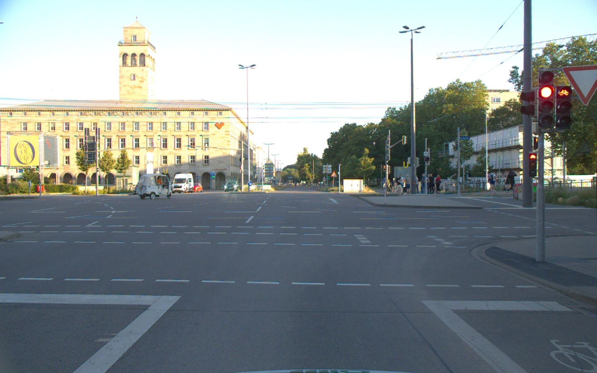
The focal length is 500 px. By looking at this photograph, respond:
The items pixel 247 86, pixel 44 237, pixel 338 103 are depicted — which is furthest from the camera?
pixel 247 86

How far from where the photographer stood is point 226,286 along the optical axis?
7438 mm

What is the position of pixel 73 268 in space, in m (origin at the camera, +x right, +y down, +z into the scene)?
(-3.99, 1.41, 8.72)

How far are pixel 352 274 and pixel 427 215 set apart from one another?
12680mm

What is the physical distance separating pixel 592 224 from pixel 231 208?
621 inches

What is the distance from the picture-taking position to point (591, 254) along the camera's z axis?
1077cm

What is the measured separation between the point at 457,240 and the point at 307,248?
4442 mm

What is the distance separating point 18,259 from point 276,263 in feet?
16.0

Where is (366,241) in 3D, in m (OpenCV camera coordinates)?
(1.61, 1.42, 12.89)

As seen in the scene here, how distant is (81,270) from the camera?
854 cm

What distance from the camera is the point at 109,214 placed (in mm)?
21629

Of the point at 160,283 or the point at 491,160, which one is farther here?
the point at 491,160

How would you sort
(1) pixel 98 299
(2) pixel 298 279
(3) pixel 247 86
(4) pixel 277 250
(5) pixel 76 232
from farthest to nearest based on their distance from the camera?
1. (3) pixel 247 86
2. (5) pixel 76 232
3. (4) pixel 277 250
4. (2) pixel 298 279
5. (1) pixel 98 299

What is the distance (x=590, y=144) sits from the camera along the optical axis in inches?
3014

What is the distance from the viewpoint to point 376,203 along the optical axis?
87.3 ft

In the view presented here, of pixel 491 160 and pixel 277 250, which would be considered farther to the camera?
pixel 491 160

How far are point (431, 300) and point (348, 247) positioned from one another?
5008 mm

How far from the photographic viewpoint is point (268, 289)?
730 centimetres

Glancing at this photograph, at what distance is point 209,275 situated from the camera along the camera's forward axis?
817 centimetres

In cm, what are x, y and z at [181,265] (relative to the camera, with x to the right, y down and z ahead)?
(-219, 141, 901)

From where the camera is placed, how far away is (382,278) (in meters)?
8.19

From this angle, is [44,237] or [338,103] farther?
[338,103]

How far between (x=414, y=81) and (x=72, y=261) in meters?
40.9
